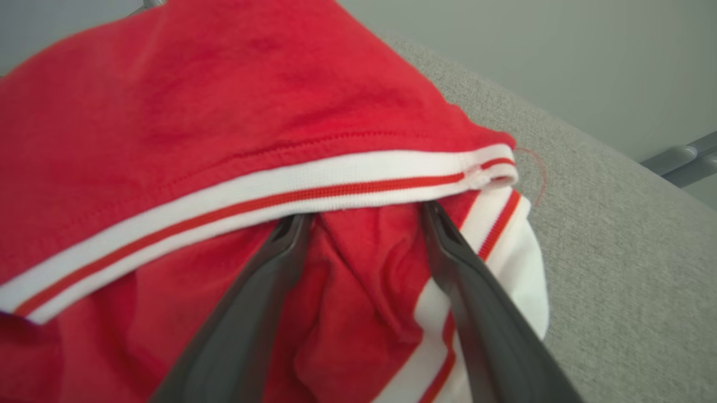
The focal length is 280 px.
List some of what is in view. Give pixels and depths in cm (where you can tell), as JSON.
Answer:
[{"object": "garment", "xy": [252, 101]}, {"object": "white band", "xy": [336, 178]}, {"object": "loose red thread", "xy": [544, 179]}, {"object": "grey cloth-covered table", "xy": [616, 234], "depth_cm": 13.3}]

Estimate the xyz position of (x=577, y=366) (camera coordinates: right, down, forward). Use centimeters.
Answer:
(8.5, 6.8, 10.2)

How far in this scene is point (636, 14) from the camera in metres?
0.308

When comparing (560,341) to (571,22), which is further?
(571,22)

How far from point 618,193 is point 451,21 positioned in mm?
366

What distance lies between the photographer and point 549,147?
150mm

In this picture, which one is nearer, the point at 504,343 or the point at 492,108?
the point at 504,343

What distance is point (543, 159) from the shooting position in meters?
0.145

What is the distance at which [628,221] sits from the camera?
13.9 centimetres

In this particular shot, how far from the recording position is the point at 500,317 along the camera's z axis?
61 mm

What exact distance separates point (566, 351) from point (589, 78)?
1.482 ft

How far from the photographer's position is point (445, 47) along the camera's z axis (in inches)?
17.28

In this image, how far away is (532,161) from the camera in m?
0.142

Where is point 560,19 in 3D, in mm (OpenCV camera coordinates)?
(265, -228, 348)

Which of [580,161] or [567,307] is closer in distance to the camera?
[567,307]

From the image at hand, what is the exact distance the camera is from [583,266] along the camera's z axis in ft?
0.397

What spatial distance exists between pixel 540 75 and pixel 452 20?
162 millimetres

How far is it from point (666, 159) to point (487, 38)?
375mm
